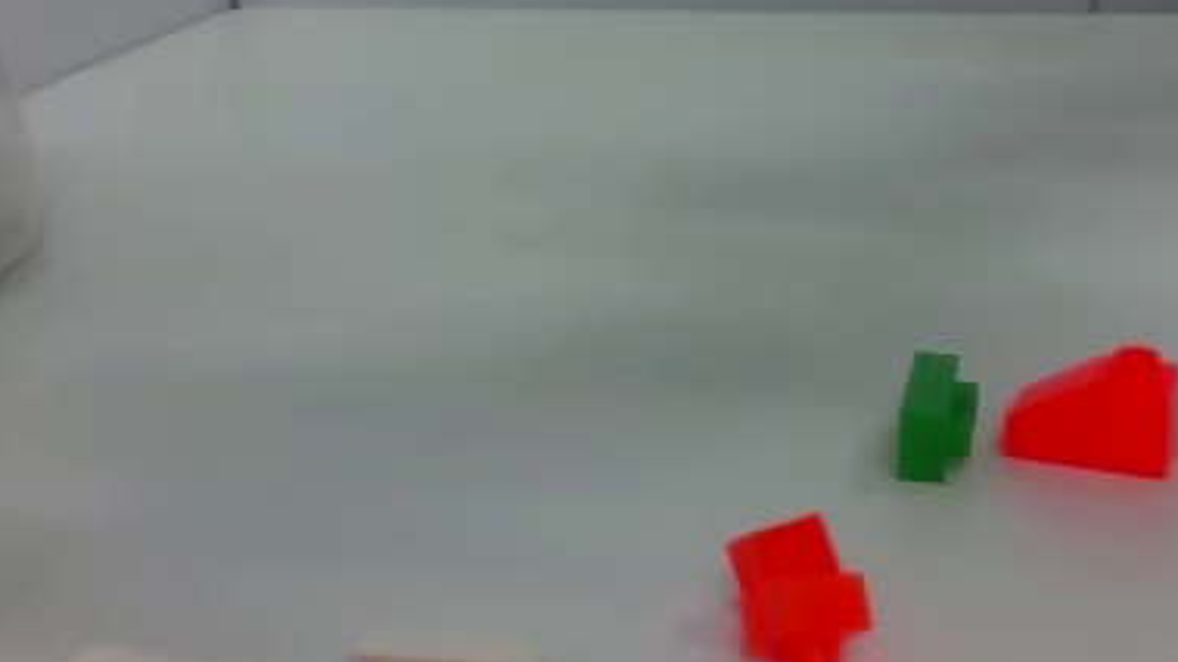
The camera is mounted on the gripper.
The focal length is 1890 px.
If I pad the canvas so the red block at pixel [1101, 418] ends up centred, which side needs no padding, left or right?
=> left
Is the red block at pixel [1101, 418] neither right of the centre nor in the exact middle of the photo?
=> no
